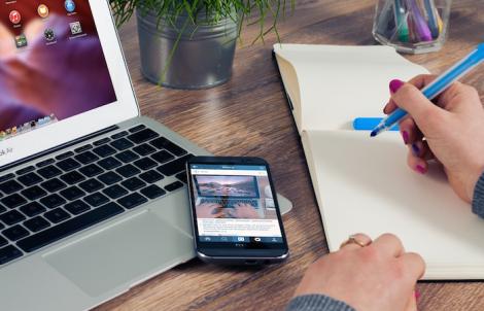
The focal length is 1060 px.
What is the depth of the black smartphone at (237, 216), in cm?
85.4
